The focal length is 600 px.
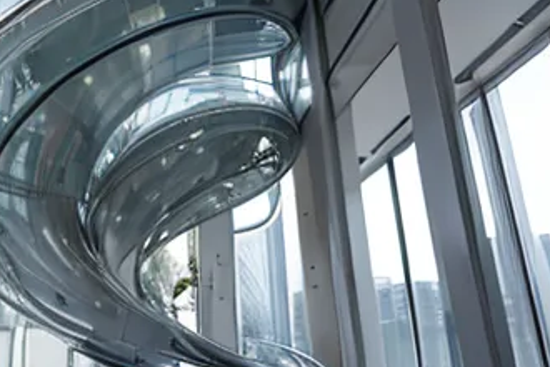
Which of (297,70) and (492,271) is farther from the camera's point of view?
(297,70)

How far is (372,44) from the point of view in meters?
6.13

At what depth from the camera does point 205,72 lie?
23.3ft

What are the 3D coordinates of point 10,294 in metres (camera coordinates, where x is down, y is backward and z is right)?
(1.01, -5.13, -2.37)

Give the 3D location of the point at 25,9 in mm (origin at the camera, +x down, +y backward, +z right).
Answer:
(-1364, -4295, -1943)

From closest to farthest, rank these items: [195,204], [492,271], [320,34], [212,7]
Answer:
[492,271]
[212,7]
[320,34]
[195,204]

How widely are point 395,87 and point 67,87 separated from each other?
416cm

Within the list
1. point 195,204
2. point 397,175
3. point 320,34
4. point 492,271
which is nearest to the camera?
point 492,271

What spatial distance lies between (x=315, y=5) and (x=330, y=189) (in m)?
2.17

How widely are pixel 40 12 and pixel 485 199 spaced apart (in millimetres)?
6049

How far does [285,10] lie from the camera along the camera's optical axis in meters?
6.46

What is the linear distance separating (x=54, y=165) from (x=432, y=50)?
10.3 feet

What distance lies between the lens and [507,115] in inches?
320

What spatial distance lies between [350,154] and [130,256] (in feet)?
11.1

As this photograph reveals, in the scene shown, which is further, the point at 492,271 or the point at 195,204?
the point at 195,204

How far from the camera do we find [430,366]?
10.3 m

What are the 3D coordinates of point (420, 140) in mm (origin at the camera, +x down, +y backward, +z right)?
(-256, -3627, 775)

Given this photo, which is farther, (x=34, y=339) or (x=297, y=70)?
(x=34, y=339)

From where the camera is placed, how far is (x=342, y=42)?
21.3ft

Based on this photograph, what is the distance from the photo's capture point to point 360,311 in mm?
6639

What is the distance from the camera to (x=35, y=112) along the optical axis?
15.0 ft

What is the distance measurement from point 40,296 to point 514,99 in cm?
599

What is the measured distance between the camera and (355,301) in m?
6.59
